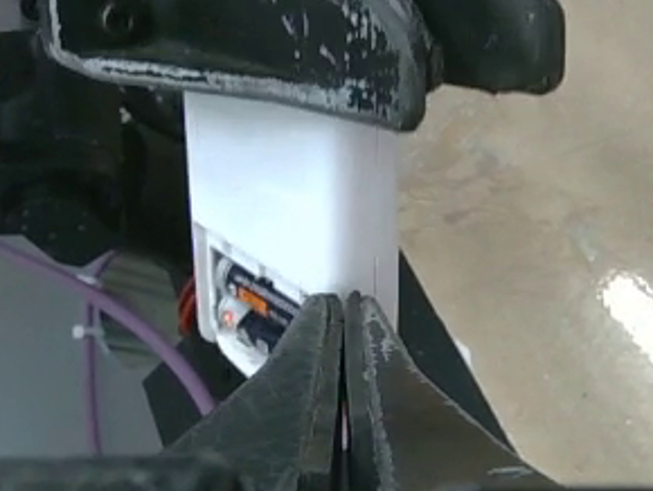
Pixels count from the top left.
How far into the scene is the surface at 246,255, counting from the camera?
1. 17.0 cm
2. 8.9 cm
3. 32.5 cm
1.
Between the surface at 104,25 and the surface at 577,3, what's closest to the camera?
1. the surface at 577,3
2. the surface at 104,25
2.
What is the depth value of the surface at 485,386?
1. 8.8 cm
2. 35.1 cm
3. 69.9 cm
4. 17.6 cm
2.
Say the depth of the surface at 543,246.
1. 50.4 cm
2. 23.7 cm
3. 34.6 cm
3.
